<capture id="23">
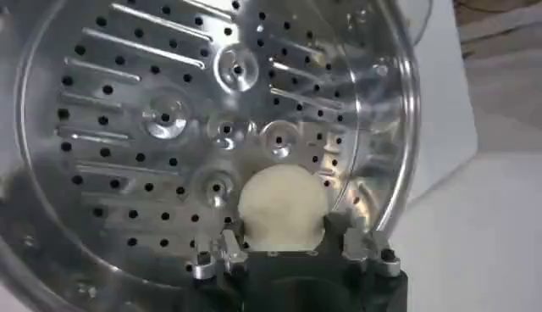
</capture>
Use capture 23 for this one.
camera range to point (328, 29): 23.9 centimeters
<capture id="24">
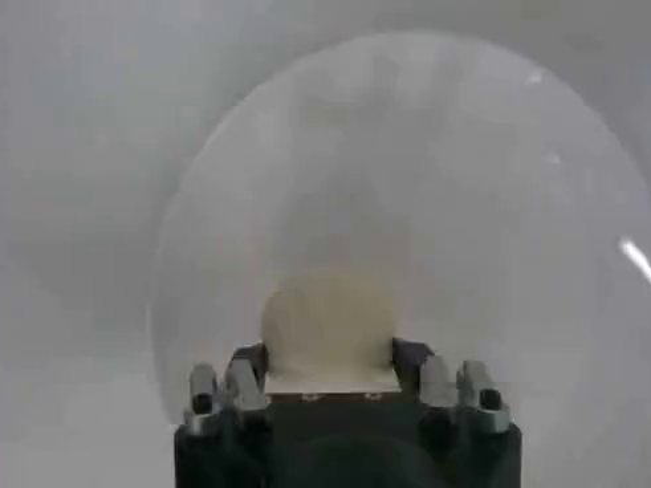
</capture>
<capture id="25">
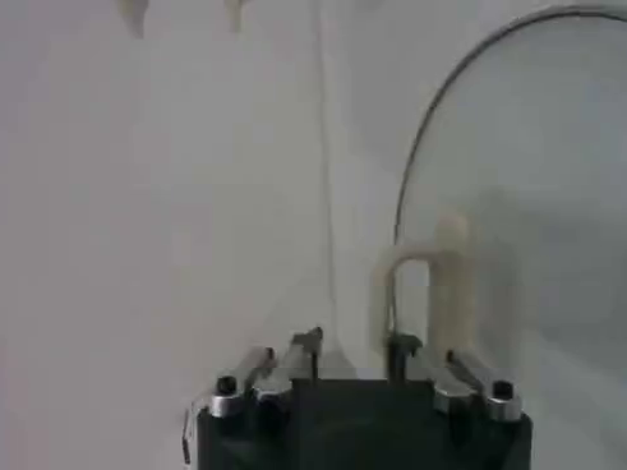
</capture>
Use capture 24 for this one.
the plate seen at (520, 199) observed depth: 27.3 centimeters
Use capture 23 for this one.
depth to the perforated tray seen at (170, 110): 20.3 centimeters
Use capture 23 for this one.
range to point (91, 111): 18.3 centimeters
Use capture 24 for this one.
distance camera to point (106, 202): 23.3 centimeters
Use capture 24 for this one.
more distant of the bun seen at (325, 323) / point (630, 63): Point (630, 63)
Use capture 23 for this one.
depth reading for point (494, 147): 59.8 centimeters
